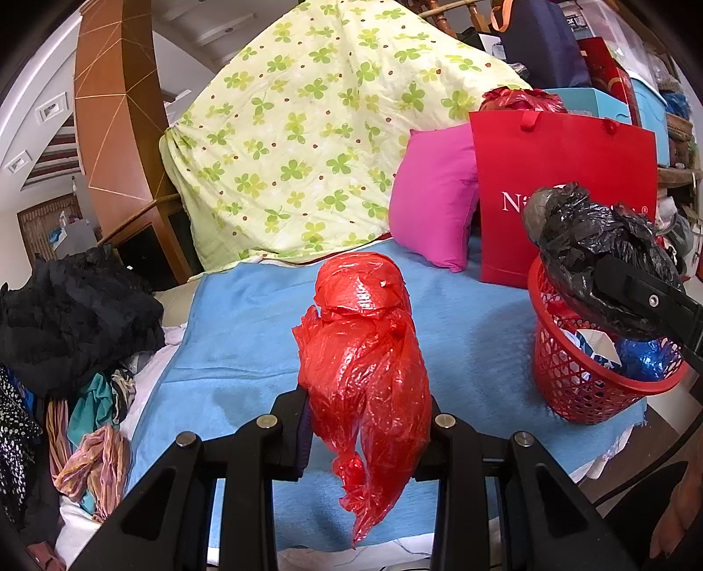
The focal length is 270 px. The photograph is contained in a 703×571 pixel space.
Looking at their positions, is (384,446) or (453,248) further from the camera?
(453,248)

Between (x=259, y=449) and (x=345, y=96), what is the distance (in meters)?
1.235

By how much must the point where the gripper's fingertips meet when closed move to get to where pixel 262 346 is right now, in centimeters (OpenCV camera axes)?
(-17.7, 5.7, 39.3)

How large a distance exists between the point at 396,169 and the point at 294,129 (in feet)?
1.544

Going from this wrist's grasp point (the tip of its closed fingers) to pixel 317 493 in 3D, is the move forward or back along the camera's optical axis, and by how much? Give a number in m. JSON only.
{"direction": "forward", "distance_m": 0.109}

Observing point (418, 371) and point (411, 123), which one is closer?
point (418, 371)

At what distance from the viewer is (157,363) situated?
1.964 feet

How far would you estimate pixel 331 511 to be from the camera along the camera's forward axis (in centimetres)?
21.8

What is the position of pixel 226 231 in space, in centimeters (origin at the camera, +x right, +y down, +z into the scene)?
(-55.4, -31.1, 108.7)

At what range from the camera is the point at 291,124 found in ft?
3.090

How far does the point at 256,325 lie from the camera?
1.991 feet

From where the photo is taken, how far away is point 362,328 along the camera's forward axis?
0.087 m

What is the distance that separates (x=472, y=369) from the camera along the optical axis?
0.326m

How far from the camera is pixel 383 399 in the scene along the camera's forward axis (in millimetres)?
71

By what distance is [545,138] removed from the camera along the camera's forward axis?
240 millimetres

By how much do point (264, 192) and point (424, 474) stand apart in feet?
3.761

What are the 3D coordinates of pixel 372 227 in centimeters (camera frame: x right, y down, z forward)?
(8.5, -27.9, 99.4)

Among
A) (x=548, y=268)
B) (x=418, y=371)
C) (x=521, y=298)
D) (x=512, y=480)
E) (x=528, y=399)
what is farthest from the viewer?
(x=521, y=298)

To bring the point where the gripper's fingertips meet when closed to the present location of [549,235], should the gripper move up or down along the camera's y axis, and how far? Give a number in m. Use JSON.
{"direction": "up", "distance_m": 0.067}

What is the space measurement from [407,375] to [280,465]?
45 mm

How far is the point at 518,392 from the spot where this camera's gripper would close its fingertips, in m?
0.261

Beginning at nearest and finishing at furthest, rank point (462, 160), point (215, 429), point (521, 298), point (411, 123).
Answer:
point (215, 429) → point (521, 298) → point (462, 160) → point (411, 123)

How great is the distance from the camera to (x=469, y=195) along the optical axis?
51.4 cm

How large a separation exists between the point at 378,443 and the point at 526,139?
408 millimetres

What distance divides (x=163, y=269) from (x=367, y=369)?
122.7 cm

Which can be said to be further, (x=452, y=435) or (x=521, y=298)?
(x=521, y=298)

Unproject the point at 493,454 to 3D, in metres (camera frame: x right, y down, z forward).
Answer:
(0.042, 0.045, 0.061)
